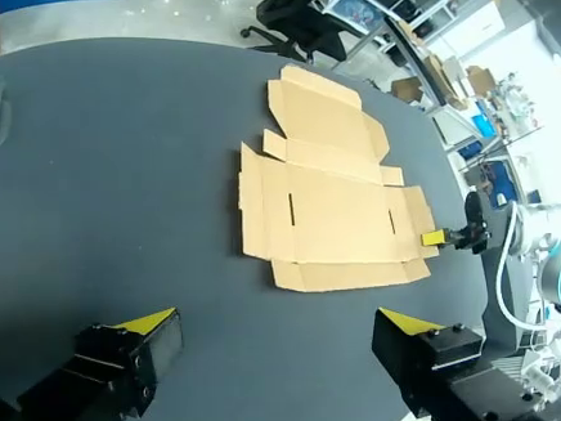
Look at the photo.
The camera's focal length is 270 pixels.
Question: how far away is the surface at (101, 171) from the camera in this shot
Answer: 0.240 metres.

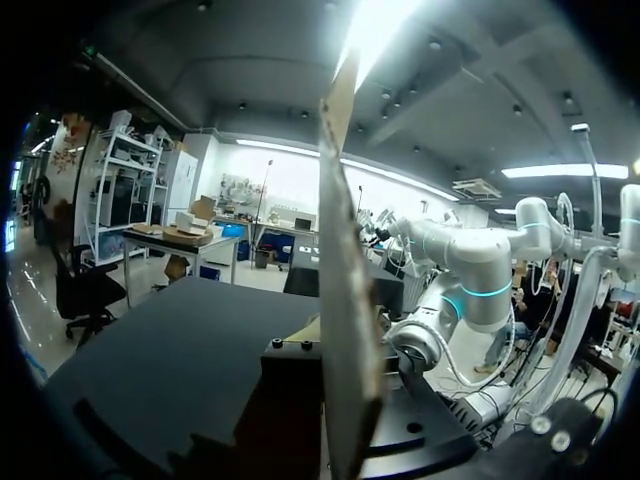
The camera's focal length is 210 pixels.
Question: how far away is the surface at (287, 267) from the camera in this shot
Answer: 4.020 metres.

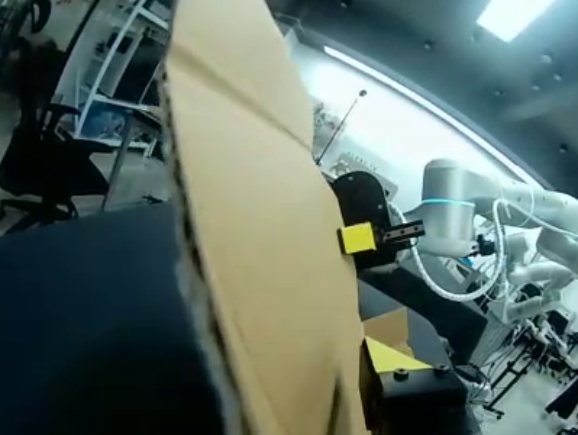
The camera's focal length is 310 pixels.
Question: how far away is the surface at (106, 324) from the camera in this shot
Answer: 0.255 metres.

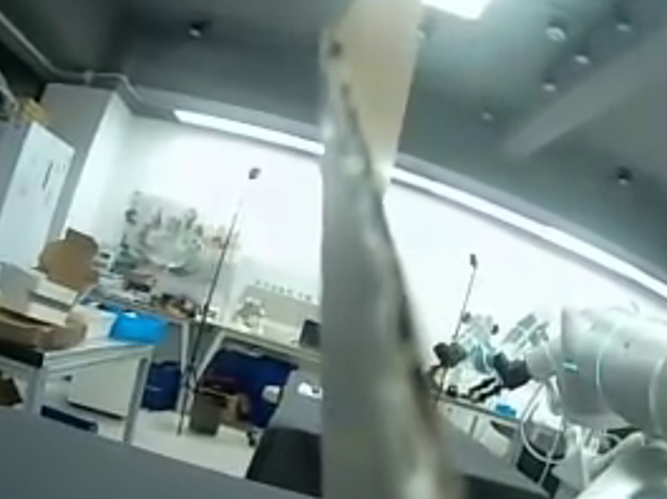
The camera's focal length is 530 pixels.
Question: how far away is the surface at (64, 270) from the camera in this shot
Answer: 1.437 metres.

